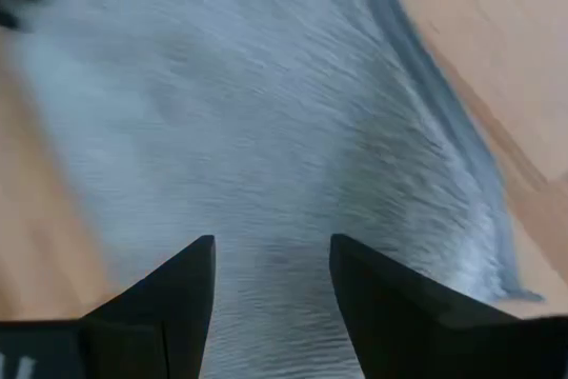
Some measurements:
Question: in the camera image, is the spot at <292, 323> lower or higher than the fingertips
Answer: In the camera image, the spot at <292, 323> appears lower than the fingertips.

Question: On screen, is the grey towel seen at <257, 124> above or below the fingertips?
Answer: The grey towel seen at <257, 124> appears above the fingertips in the camera image.

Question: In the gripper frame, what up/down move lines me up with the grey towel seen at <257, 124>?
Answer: The TCP, moving up or down in the tool frame to center on the grey towel seen at <257, 124>, needs to go 1.3 in up.

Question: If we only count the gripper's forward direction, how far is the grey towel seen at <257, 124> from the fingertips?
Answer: The axial distance from the jaws to the grey towel seen at <257, 124> is 1.6 in.

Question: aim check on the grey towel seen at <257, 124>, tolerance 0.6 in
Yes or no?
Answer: No

